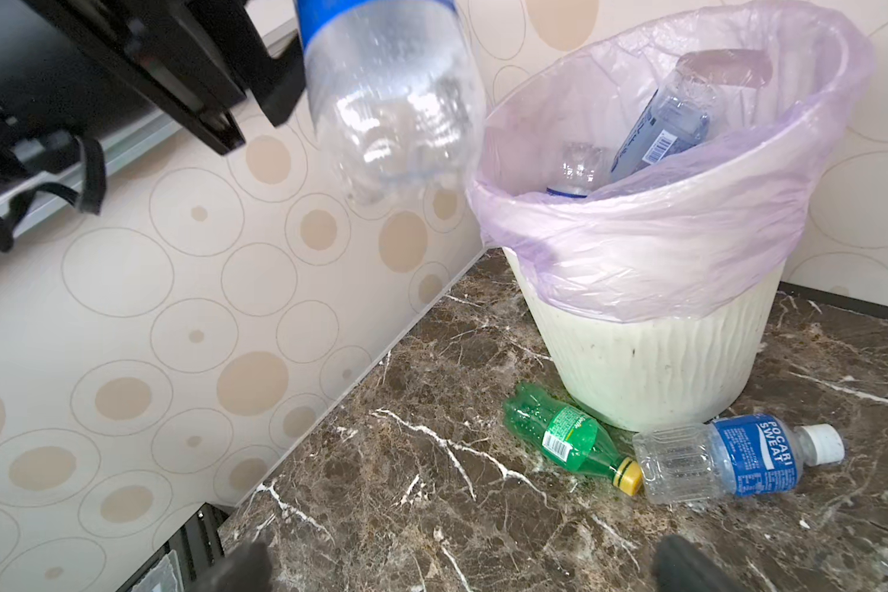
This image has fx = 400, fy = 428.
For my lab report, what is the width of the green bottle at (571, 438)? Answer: 59 millimeters
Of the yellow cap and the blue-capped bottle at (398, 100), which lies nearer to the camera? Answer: the blue-capped bottle
